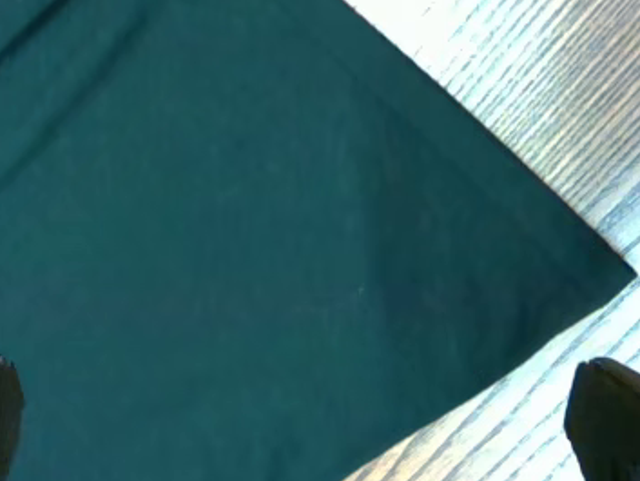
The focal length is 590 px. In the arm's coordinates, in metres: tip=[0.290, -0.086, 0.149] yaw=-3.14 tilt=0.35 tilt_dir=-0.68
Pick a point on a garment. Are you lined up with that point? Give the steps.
Garment: pixel (120, 175)
Spot straight below the gripper: (399, 180)
Offset right in the picture ≈ -0.133 m
Offset up in the picture ≈ -0.007 m
Picture right, in the arm's axes = (cos(yaw), sin(yaw)) = (cos(-3.14), sin(-3.14)) = (-1.000, -0.002)
Picture up, in the arm's axes = (-sin(yaw), cos(yaw)) = (0.002, -1.000)
Move = offset right × picture right + offset up × picture up = -0.133 × (-1.000, -0.002) + (-0.007) × (0.002, -1.000) = (0.133, 0.007) m
Target = tip + move = (0.290, -0.086) + (0.133, 0.007) = (0.423, -0.079) m
Length of the move = √(0.133² + 0.007²) = 0.133 m
Lined up (within 0.02 m)? 0.133 ≥ 0.02, so no
